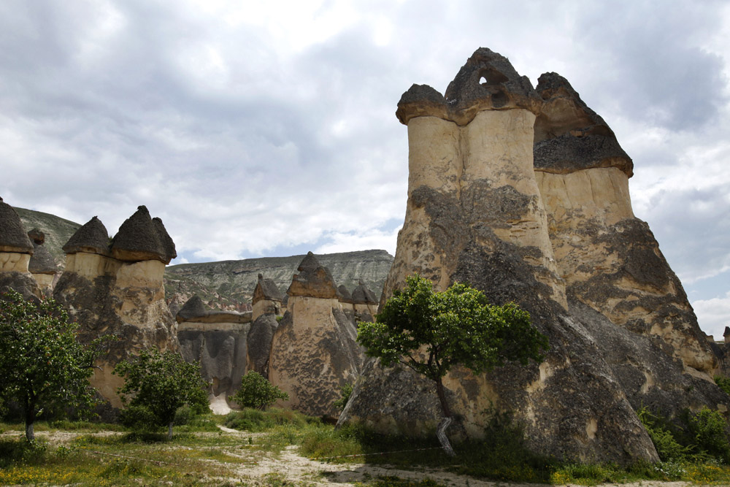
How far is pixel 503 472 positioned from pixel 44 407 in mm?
9250

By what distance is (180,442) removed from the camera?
13062mm

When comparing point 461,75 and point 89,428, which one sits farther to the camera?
point 461,75

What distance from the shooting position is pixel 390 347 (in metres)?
9.97

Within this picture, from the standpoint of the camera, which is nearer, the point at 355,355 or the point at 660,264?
the point at 660,264

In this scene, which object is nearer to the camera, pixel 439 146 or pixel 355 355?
pixel 439 146

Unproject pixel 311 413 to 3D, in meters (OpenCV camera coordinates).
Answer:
(-2.37, 7.52, 20.77)

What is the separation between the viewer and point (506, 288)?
11852mm

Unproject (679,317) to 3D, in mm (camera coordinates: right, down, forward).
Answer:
(10261, 2426, 15297)

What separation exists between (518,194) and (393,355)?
23.3 feet

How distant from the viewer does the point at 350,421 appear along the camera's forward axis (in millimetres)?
12219

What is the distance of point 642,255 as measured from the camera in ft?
53.6

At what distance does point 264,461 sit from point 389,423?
3.16 m

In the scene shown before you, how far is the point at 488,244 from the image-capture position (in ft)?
43.7

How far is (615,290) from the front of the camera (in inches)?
627

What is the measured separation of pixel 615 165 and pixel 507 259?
872 centimetres

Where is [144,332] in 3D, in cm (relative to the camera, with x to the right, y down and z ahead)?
(-785, 317, 1670)

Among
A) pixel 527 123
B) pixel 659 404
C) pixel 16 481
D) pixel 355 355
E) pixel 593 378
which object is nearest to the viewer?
pixel 16 481

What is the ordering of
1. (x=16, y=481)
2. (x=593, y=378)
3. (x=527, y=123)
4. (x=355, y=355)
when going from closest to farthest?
(x=16, y=481) → (x=593, y=378) → (x=527, y=123) → (x=355, y=355)

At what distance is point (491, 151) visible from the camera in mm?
15078

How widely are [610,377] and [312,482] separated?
7.20 metres

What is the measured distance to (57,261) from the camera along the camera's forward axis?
52.5m

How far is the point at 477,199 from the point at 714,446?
8630 millimetres
